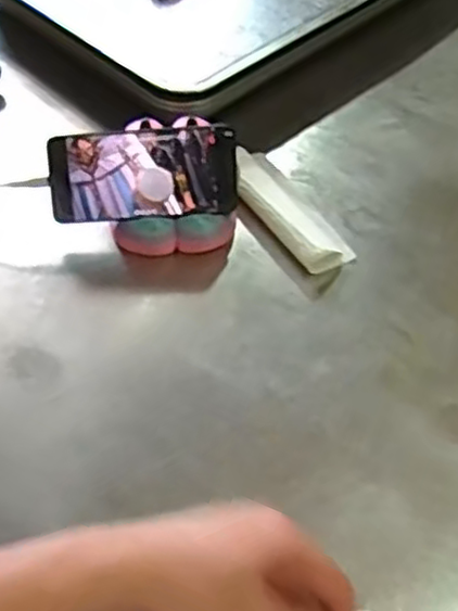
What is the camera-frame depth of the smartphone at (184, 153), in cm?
64.5
